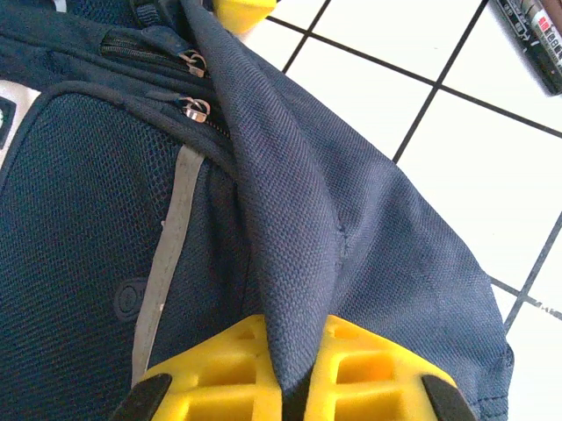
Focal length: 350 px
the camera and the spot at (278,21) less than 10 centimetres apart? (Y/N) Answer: N
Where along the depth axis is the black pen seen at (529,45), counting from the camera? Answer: 21.9 centimetres
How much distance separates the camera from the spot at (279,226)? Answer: 7.6 centimetres
